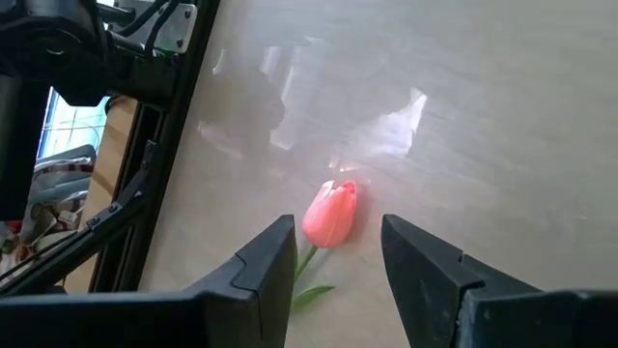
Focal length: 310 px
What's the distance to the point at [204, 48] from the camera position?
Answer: Its depth is about 33.4 cm.
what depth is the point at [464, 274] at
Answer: 6.5 cm from the camera.
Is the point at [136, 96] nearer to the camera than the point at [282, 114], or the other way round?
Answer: The point at [282, 114] is nearer.
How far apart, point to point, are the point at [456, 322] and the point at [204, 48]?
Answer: That's roughly 35.0 cm.
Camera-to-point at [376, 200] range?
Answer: Depth: 21.6 cm.
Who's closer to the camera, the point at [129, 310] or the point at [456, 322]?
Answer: The point at [129, 310] is nearer the lens.
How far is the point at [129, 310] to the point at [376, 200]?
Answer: Estimated: 19.2 cm.
